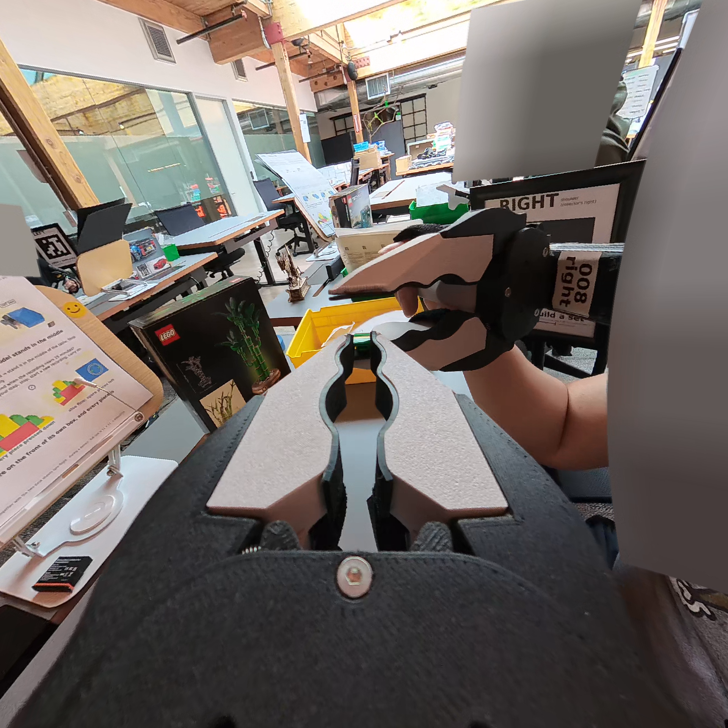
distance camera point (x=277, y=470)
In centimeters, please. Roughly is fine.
I'd say 7 cm.
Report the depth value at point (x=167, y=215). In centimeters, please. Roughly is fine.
Its depth is about 309 cm.
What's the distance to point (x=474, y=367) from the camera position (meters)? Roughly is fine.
That's 0.20 m.
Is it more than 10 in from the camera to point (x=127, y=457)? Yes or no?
yes
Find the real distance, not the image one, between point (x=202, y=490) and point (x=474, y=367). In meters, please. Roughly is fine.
0.18 m
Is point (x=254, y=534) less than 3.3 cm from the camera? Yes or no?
no
